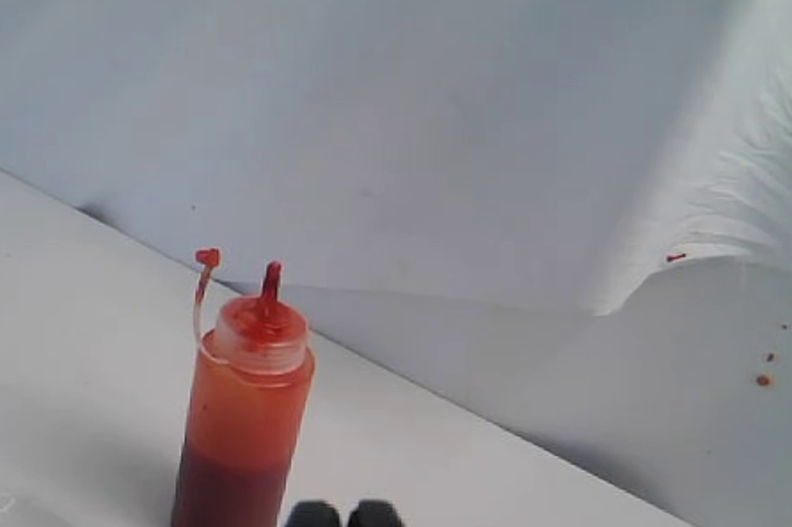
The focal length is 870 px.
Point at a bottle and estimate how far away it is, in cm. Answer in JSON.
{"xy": [242, 435], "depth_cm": 50.3}
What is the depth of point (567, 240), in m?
0.599
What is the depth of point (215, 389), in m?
0.493
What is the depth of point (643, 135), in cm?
54.2
